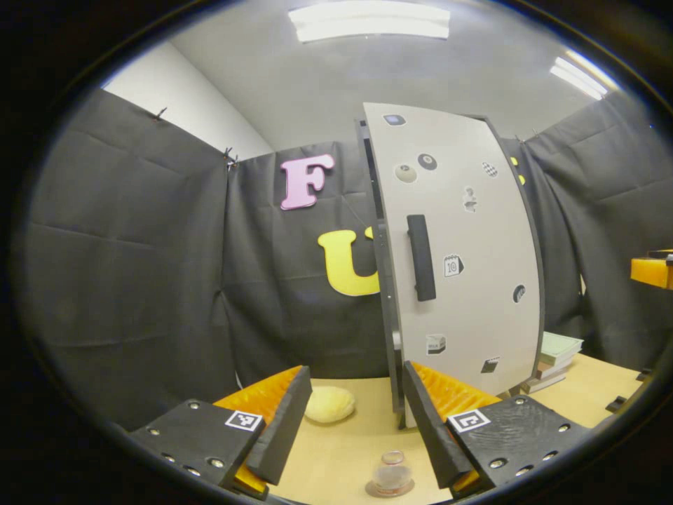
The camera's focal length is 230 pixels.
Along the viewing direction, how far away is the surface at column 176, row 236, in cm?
84.9
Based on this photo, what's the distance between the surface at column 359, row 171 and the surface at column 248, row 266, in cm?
84.2
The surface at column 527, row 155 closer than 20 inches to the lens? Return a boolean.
false
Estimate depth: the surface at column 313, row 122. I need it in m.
2.396
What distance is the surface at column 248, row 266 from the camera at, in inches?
42.2
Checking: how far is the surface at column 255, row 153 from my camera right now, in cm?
239.7
